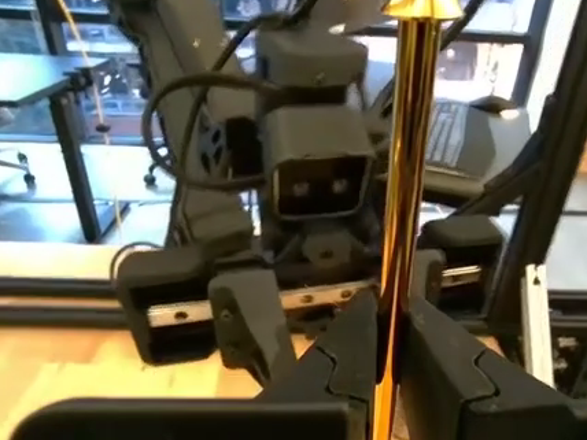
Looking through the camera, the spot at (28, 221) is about 97.2in away.
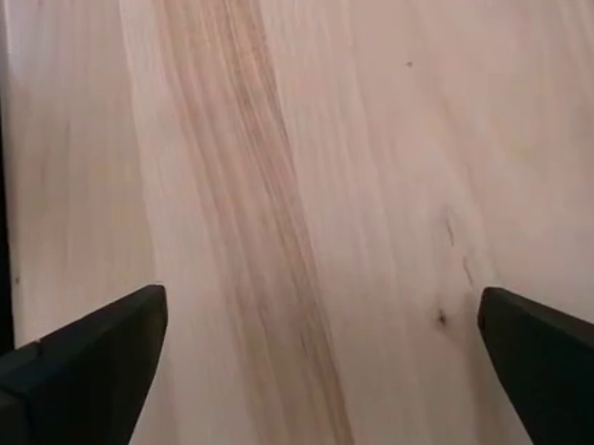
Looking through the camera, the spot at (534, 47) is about 5.0in away.
